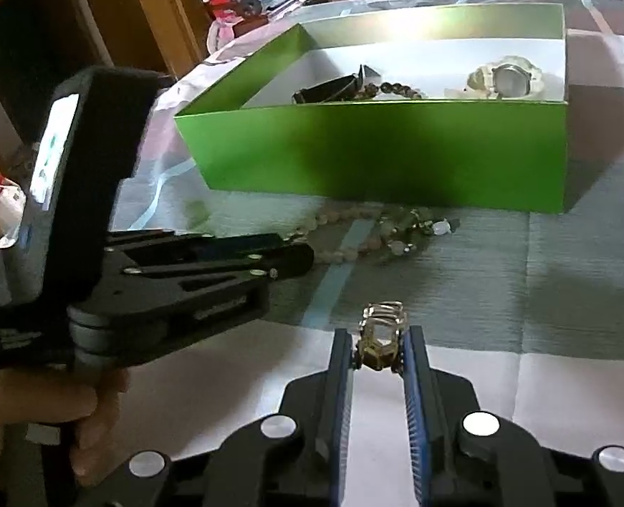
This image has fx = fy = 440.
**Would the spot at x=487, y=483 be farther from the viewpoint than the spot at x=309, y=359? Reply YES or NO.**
NO

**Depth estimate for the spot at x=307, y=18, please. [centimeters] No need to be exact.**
approx. 73 centimeters

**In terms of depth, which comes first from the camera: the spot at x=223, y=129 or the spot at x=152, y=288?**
the spot at x=152, y=288

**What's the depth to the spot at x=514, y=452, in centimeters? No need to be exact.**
approx. 6 centimeters

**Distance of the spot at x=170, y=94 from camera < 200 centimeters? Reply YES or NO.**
YES

